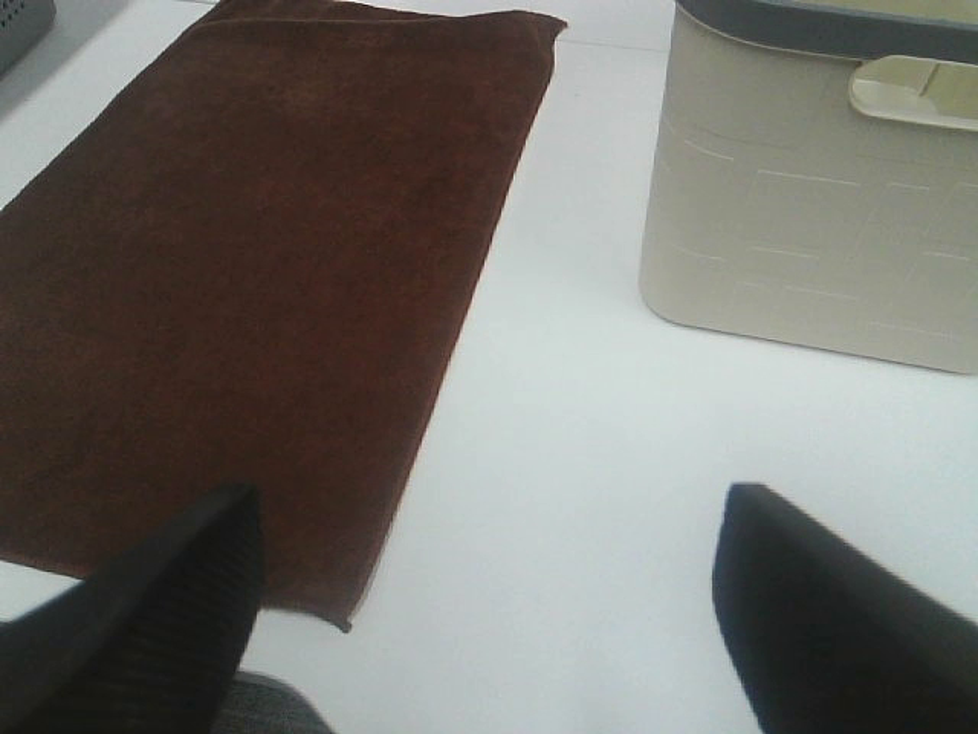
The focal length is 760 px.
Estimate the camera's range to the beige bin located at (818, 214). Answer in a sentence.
I'd say 38.4 cm.
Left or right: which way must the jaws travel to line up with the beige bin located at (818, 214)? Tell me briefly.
Right.
